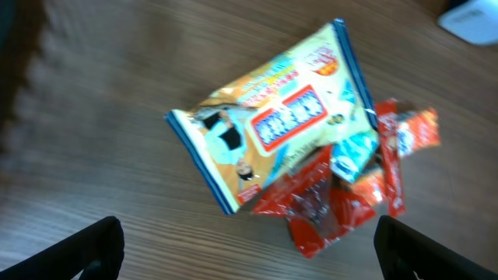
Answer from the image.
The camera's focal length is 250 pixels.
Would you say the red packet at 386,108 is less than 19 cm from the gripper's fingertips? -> nope
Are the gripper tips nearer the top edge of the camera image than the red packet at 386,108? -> nope
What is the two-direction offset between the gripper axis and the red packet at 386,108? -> right by 16.6 cm and down by 2.7 cm
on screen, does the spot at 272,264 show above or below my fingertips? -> below
